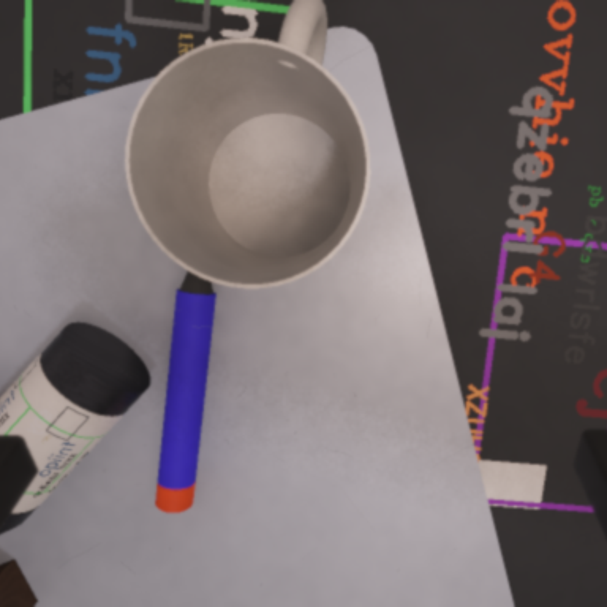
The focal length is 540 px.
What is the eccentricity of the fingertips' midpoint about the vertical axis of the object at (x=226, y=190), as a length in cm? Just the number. 6.0
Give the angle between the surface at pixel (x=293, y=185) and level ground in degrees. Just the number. 0
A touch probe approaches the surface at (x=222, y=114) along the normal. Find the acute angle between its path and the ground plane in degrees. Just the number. 4
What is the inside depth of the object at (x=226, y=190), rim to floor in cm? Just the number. 8.3
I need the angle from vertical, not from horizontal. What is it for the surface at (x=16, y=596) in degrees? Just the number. 0
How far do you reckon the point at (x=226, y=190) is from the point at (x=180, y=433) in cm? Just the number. 11.6
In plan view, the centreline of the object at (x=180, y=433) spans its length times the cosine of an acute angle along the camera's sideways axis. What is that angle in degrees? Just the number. 82
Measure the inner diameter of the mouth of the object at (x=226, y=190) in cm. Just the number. 7.3
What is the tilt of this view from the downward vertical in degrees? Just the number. 9
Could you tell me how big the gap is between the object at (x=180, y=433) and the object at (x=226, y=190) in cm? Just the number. 1.0
